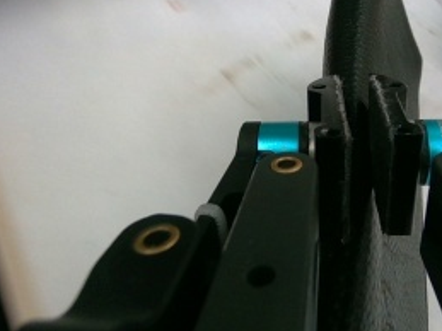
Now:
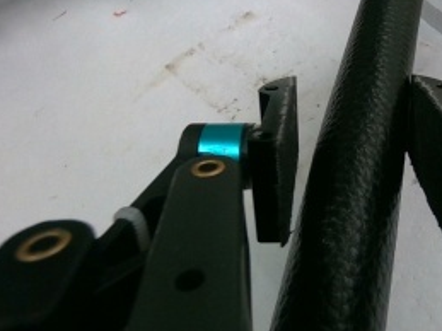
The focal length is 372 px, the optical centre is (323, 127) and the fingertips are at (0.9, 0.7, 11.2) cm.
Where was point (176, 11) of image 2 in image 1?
[234, 15]
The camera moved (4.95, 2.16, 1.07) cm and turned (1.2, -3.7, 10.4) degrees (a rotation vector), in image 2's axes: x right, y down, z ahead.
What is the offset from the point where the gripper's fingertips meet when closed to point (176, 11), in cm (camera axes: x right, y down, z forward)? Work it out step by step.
Same point in image 1: (234, 15)
Lens distortion: small
With the camera's turn undone = (234, 15) rotated by (-1.2, 3.7, -10.4) degrees = (242, 40)
Shift in x = 242 − 176 = 66 px
Pixels from centre = 242 − 323 = -81 px
Depth = (focal length × move right − pixels from centre × move ahead) / shift = (372 × 4.95 − (-81) × 1.07) / 66 = (1841.4 − (-86.67)) / 66 = 1928.07 / 66 = 29.2 cm
Right of the camera = (x − centre x) × depth / focal length = (176 − 323) × 29.2 / 372 = -11.5 cm
Down from the camera = (y − centre y) × depth / focal length = (11 − 127) × 29.2 / 372 = -9.1 cm
From the fingertips = (right, down, depth) − fingertips = (-11.5, -9.1, 29.2) − (0.9, 0.7, 11.2) = (-12.4, -9.8, 18.0) cm
Between the fingers? no
